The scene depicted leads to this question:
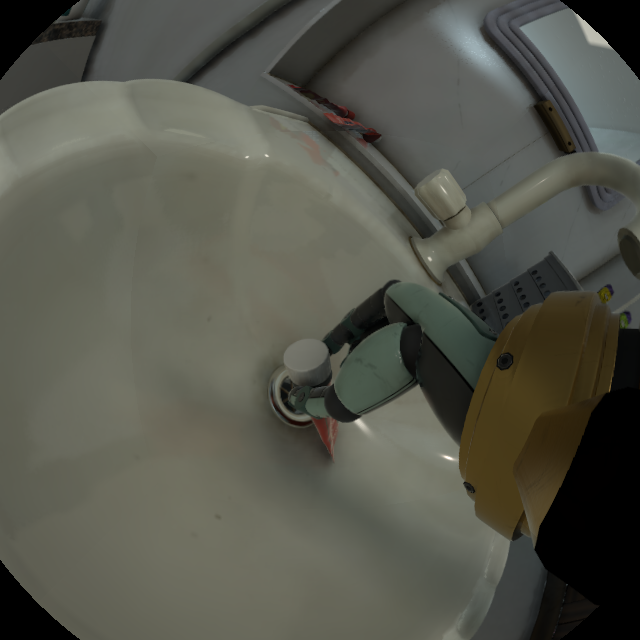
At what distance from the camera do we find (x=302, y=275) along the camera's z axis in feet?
0.63

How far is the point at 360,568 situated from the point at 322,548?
38 mm

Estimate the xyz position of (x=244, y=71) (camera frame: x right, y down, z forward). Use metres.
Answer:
(-0.090, -0.296, 0.166)

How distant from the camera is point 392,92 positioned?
8.64 inches

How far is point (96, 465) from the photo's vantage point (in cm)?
6.1

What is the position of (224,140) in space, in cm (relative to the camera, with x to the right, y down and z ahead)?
(-5.5, -10.4, 10.5)

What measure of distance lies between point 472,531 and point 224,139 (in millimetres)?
374

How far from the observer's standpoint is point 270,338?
0.726 feet

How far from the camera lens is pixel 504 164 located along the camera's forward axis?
0.747 ft

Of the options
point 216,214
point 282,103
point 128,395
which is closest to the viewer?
point 128,395

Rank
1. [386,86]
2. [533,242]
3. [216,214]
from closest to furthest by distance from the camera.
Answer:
[216,214], [386,86], [533,242]

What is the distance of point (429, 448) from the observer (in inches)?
8.68

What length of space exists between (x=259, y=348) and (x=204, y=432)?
0.09 metres

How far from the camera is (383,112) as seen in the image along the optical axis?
24.5 centimetres

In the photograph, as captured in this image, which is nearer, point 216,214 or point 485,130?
point 216,214

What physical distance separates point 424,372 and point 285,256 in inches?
5.47

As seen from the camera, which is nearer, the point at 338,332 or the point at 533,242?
the point at 338,332

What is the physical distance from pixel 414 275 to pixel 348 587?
0.25 metres

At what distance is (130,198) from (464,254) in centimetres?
24.0

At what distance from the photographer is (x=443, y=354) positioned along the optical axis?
60 millimetres

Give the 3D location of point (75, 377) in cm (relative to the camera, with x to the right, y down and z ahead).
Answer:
(-11.4, 2.7, 6.8)

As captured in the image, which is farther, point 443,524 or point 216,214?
point 443,524

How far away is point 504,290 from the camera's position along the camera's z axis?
22.1cm
